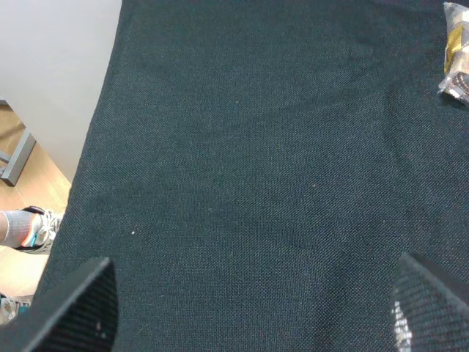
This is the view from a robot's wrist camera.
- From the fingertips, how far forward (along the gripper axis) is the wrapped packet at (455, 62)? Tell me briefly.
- Approx. 14.0 in.
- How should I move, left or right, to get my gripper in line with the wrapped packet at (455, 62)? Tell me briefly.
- Easy: right.
